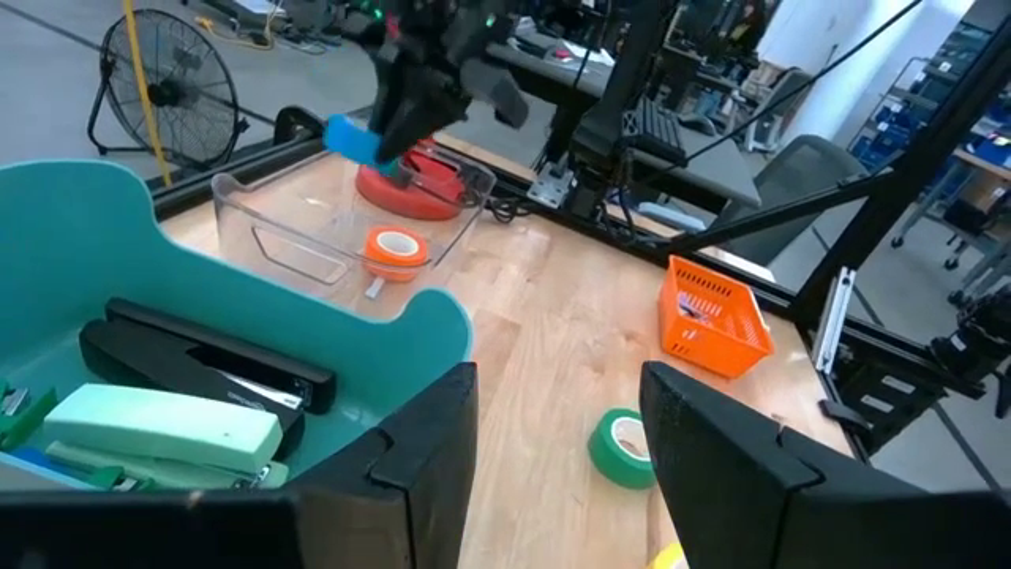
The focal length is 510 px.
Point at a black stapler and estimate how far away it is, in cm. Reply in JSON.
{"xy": [149, 350], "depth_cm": 31.3}
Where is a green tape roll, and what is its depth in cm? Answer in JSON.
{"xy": [620, 452], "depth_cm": 39.1}
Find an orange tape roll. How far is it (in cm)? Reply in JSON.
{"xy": [395, 245], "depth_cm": 51.7}
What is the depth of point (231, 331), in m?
0.352
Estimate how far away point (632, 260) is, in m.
0.737
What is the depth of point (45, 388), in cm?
30.1
